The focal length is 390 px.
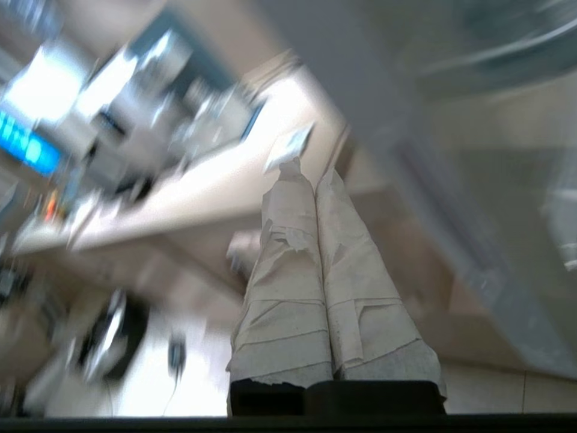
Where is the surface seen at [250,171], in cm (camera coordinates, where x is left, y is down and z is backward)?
(10.4, -11.9, -103.3)

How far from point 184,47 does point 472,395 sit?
1366 mm

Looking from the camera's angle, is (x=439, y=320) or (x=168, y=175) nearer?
(x=439, y=320)

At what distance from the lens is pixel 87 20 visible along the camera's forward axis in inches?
63.14

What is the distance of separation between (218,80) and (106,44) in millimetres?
821

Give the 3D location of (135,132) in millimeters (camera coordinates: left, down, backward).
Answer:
(538, -295, -1347)

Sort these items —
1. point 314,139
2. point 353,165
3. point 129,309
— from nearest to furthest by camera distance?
point 353,165, point 314,139, point 129,309

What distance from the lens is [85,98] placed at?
4.514ft

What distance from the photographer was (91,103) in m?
1.379

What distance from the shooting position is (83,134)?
1.397m

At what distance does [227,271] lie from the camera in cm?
151.0

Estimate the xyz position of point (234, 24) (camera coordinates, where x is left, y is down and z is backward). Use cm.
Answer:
(18.8, -64.9, -131.5)

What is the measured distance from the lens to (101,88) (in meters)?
1.363

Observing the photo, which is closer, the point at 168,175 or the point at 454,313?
the point at 454,313

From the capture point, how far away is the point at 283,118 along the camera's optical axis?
1.119m

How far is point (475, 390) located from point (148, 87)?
137.6 centimetres

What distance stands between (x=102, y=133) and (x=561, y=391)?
164.3cm

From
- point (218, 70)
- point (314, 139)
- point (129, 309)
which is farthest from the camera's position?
point (129, 309)

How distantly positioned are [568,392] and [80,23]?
7.146 ft

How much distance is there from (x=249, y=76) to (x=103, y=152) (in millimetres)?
636

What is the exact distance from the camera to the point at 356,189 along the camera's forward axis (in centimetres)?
69.0

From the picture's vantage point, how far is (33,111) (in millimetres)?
1367

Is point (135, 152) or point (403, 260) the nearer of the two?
point (403, 260)
